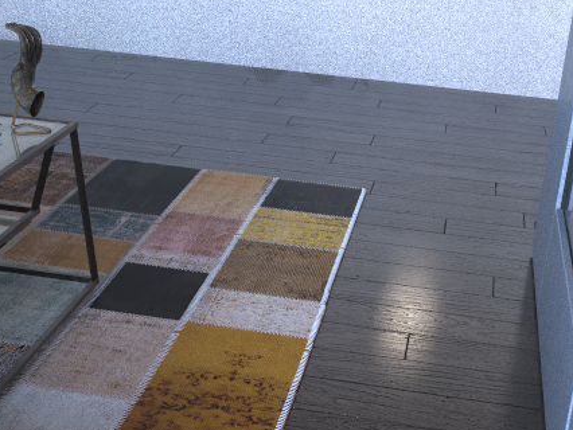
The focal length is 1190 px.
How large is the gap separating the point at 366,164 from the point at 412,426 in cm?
186

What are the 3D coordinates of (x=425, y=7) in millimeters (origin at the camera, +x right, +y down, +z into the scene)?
(597, -886, 5268)

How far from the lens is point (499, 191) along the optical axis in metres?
3.85

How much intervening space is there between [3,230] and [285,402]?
735mm

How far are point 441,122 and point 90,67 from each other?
1.54m

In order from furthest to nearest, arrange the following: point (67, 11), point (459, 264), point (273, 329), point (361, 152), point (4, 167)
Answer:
point (67, 11) → point (361, 152) → point (459, 264) → point (273, 329) → point (4, 167)

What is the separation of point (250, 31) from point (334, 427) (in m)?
3.42

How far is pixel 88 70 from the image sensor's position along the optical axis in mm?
5111

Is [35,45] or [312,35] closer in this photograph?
[35,45]

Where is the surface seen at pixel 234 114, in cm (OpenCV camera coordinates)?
(-20, -37, 456)

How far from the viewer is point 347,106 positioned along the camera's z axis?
4.84m

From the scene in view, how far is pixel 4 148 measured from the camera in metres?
2.38

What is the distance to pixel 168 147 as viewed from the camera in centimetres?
405

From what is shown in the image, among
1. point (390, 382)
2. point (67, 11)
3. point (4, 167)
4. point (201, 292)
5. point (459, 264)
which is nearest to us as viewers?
point (4, 167)

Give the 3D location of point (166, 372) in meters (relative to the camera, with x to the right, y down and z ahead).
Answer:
(-0.24, 0.32, 2.38)

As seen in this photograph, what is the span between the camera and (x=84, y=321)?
2585 mm

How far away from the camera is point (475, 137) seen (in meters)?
4.51

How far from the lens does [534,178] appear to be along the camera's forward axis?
4.04 meters

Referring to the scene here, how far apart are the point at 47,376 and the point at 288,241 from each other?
1.03 m

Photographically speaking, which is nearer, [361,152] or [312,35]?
[361,152]

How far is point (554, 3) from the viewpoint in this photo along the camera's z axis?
518 cm

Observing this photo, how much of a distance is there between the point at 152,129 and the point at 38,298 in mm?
1642

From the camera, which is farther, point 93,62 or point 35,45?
point 93,62
